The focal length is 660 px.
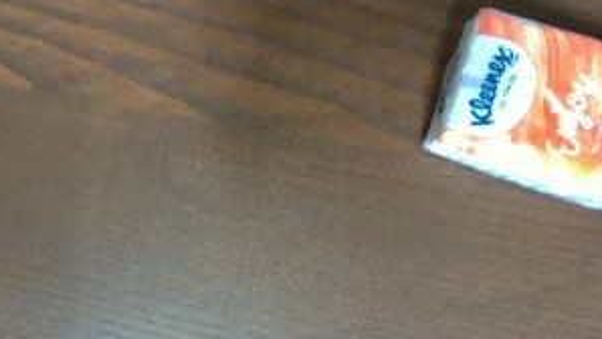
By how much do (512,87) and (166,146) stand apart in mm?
132

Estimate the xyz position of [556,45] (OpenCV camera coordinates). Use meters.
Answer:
(0.088, -0.043, 0.252)

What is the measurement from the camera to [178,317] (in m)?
0.265

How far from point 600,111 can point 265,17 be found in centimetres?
12.9

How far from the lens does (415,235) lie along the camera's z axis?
273 millimetres

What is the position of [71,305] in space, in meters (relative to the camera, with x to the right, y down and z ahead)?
(-0.097, 0.057, 0.263)

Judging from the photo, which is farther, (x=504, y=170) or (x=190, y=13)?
(x=190, y=13)

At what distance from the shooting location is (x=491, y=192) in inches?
10.88

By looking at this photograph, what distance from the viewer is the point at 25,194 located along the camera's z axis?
0.870ft

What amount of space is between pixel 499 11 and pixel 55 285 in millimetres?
203

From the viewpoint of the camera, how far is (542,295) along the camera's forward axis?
274 millimetres

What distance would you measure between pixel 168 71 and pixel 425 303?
5.56 inches

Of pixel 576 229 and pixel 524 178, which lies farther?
pixel 576 229

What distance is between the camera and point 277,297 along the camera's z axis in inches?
10.56

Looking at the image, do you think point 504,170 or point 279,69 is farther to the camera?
point 279,69

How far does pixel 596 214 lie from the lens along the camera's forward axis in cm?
27.8

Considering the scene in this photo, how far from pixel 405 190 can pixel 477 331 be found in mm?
63

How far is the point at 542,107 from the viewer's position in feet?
0.816

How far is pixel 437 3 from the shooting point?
11.06 inches

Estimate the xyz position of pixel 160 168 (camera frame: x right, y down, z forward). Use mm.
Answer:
(-59, 0, 269)

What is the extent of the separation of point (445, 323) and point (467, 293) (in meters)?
0.015
